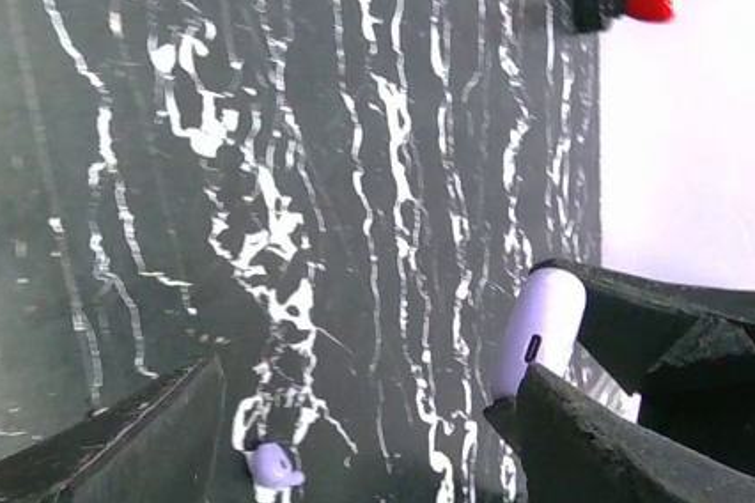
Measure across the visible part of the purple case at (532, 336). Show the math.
Physical size ~ 2.0 cm
Opposite edges: (508, 329), (572, 349)
Size in pixels = sqrt((572 - 508)**2 + (349 - 329)**2) = 67 px
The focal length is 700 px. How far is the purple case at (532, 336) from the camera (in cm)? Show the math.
Depth = focal length * physical size / size in pixels = 700 * 2.0 / 67 = 20.9 cm
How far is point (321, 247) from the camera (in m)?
0.30
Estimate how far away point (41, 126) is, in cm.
18.8
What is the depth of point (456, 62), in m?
0.40
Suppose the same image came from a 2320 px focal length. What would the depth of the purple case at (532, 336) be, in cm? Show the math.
Depth = focal length * physical size / size in pixels = 2320 * 2.0 / 67 = 69.3 cm
